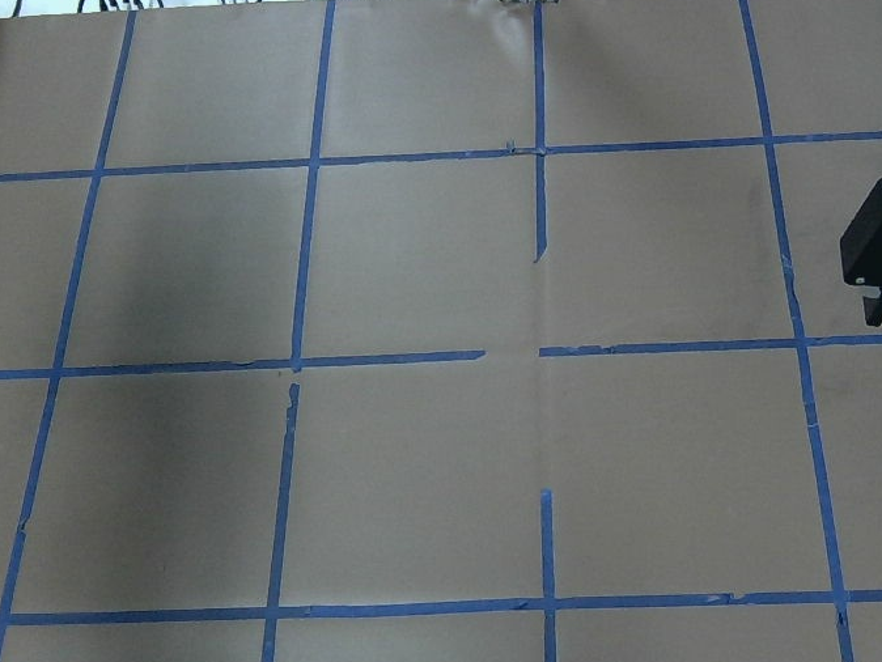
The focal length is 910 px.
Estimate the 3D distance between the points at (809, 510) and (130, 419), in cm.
63.9
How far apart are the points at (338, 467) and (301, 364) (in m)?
0.117
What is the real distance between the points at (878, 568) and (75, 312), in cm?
80.8
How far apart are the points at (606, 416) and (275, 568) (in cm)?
32.8
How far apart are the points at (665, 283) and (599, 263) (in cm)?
6.8
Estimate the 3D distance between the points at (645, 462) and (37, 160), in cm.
75.0
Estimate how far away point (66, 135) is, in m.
1.036
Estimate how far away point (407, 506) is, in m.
0.829
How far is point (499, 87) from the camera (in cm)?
102.7
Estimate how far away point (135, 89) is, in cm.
104.6
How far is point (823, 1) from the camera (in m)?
1.044
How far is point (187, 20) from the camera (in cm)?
109.0
